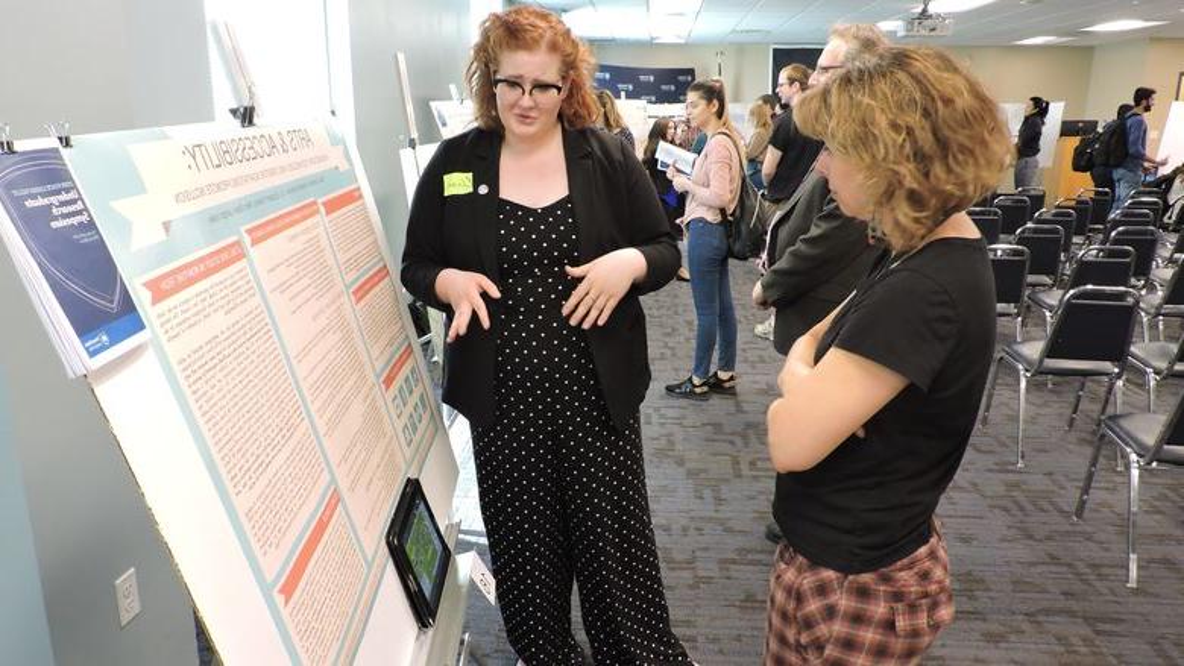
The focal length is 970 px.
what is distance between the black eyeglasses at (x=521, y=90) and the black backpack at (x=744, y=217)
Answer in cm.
Roughly 250 centimeters in a straight line.
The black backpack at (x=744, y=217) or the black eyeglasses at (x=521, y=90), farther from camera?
It would be the black backpack.
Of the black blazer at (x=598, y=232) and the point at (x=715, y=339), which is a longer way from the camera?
The farther one is the point at (x=715, y=339).
